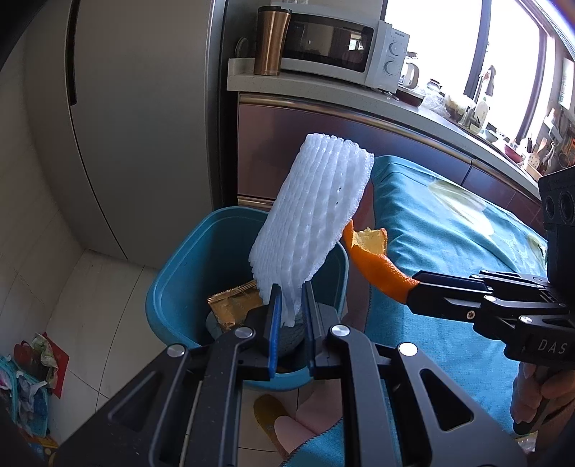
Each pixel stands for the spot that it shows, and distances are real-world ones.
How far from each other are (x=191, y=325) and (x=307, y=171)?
0.888 feet

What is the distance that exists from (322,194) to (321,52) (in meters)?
0.671

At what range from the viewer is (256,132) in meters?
0.533

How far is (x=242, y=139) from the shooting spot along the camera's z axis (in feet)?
1.794

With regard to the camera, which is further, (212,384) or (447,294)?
(447,294)

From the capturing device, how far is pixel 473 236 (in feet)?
0.797

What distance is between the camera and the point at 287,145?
55.4 cm

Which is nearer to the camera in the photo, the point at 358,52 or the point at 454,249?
the point at 454,249

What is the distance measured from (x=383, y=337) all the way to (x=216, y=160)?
0.550 metres

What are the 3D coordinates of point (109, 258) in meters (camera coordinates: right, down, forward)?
(-0.966, 0.139, 0.890)

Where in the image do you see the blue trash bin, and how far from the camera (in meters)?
(180, 269), 0.231 meters

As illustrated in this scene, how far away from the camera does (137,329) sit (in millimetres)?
707

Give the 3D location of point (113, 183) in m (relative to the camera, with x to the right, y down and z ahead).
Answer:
(-0.577, -0.159, 0.541)

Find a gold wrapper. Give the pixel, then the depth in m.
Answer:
(230, 305), 0.304 m

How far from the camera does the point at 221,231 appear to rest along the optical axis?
0.296m

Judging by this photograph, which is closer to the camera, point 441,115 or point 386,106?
point 386,106

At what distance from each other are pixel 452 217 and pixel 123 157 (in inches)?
30.60

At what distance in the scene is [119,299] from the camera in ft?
2.528

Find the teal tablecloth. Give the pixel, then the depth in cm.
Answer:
(449, 244), 22.4 cm

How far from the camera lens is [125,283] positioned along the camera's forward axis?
82.8cm
